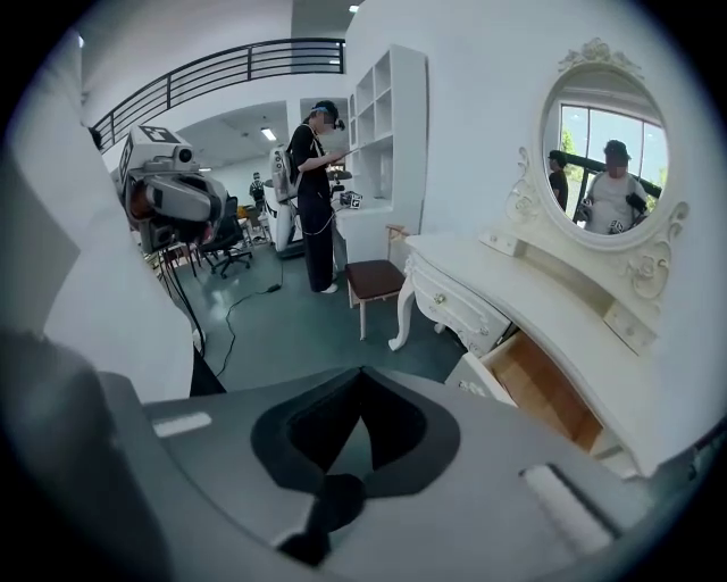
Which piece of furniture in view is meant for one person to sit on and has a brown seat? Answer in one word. Chair
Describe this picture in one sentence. A fisheye view from above a grey gripper shows a white dressing table with an oval mirror and an open drawer, a chair, and someone in dark clothes standing by a tall white shelf unit, with robotic equipment to the left.
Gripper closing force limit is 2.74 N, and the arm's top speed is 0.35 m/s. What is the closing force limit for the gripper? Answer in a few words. 2.74 N
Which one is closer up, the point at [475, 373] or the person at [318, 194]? the point at [475, 373]
